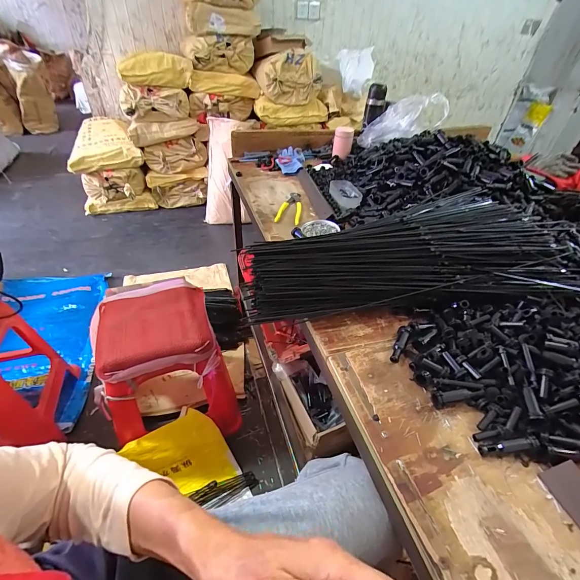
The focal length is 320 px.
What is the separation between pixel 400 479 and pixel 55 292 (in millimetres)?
1773

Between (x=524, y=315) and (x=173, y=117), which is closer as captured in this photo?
(x=524, y=315)

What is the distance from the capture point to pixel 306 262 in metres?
0.527

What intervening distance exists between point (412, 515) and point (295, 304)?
0.312 metres

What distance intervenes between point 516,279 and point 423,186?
361 mm

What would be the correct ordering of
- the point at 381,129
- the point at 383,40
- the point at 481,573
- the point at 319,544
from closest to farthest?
the point at 319,544, the point at 481,573, the point at 381,129, the point at 383,40

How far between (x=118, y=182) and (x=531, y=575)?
2391 mm

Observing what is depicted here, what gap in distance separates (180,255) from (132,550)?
5.543ft

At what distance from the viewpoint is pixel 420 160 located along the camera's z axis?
87.4cm

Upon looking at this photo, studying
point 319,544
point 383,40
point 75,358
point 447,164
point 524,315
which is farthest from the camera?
point 383,40

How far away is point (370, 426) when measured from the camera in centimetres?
40.4

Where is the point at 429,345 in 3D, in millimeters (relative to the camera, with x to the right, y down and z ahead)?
(217, 86, 491)

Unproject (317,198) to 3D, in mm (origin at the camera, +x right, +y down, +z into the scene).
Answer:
(76, -255, 886)

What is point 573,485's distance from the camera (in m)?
0.347

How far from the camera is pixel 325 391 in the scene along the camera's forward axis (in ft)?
3.390

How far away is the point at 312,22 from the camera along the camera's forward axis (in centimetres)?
212.3

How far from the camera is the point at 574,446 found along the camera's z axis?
0.375 meters

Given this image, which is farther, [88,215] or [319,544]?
[88,215]

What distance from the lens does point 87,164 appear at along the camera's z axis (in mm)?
1927

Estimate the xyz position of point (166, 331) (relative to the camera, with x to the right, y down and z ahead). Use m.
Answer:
(-0.325, 0.110, 0.831)

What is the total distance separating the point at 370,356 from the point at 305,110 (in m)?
1.859

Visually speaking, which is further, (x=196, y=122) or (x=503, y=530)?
(x=196, y=122)

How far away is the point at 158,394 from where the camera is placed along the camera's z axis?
46.87 inches
